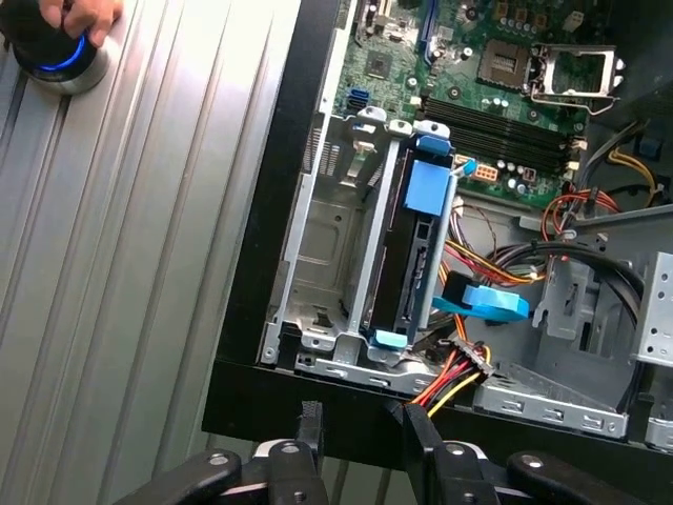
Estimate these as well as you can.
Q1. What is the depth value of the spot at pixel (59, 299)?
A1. 14.1in

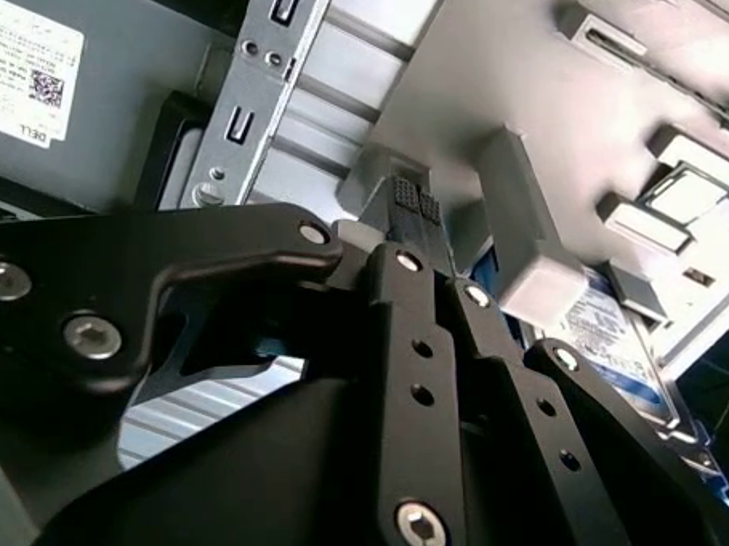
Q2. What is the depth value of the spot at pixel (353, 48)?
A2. 13.3in

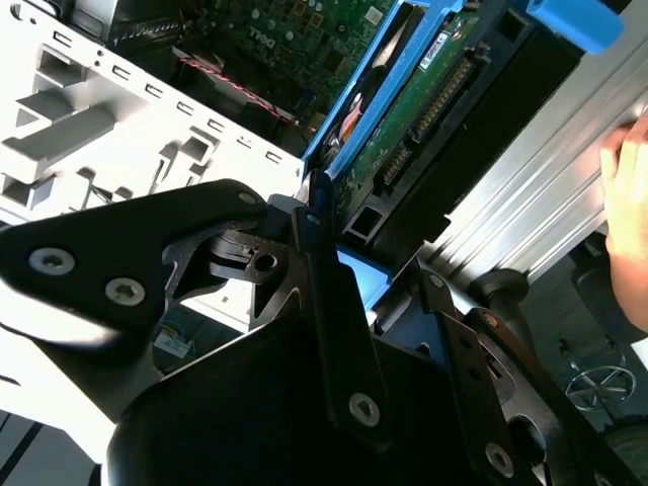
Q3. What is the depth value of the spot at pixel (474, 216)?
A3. 19.3in

